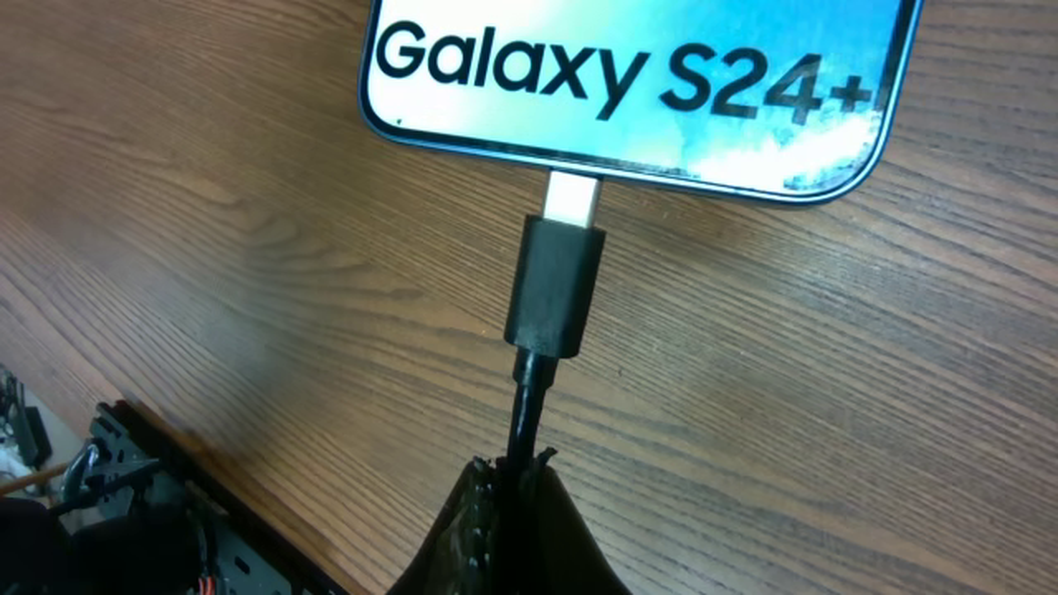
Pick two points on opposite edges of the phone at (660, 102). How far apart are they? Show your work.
Physical size ~ 7.6 cm
Edges: (359, 102), (895, 102)
Apparent size = 895 - 359 = 536 px
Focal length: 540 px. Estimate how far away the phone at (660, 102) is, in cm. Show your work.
Depth = focal length * physical size / apparent size = 540 * 7.6 / 536 = 7.7 cm
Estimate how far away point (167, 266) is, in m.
0.447
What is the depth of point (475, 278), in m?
0.328
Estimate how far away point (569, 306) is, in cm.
8.2
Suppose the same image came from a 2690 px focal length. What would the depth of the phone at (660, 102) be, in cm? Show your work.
Depth = focal length * physical size / apparent size = 2690 * 7.6 / 536 = 38.1 cm
